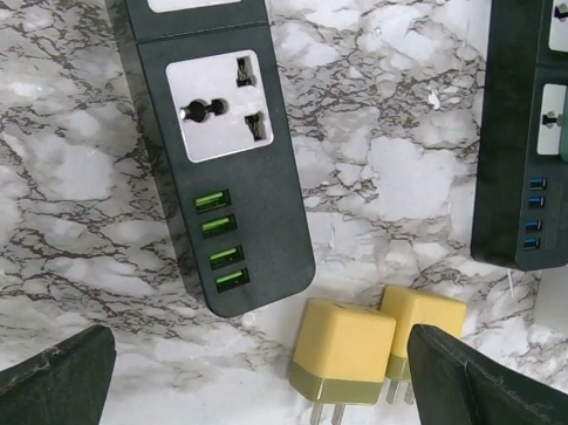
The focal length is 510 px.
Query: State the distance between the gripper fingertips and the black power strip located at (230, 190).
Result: About 2.5in.
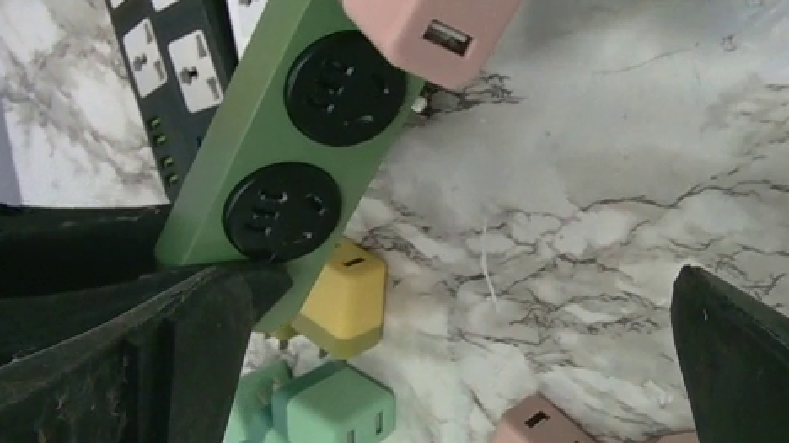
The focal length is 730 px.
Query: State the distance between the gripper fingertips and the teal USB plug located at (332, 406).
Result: About 8.5in.
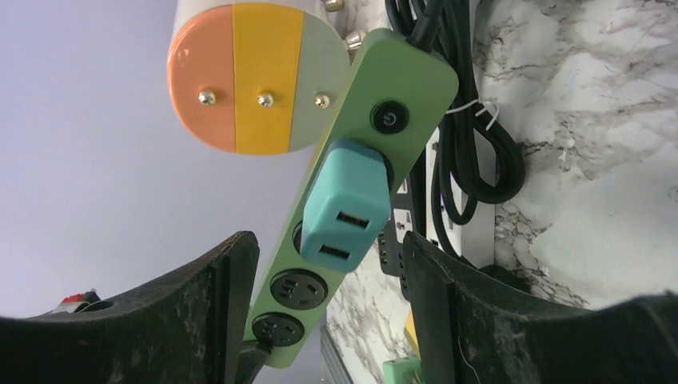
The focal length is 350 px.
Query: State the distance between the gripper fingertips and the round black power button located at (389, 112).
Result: About 2.3in.
